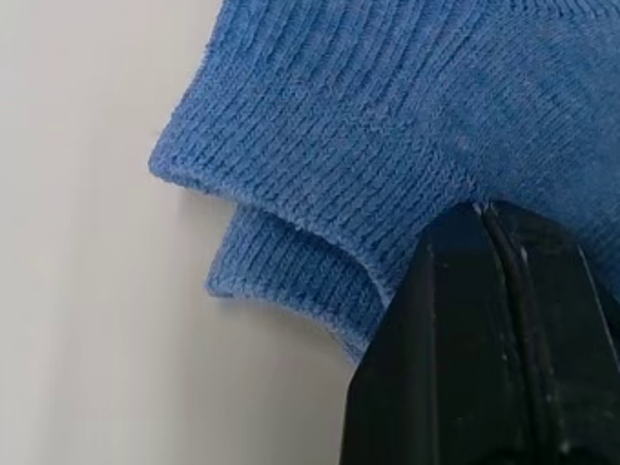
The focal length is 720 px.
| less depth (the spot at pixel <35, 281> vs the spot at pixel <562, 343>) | the spot at pixel <562, 343> |
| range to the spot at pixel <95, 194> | 123 millimeters |
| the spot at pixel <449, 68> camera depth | 98 millimeters |
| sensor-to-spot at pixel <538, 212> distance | 90 millimeters |
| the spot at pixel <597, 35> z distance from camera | 93 millimeters |
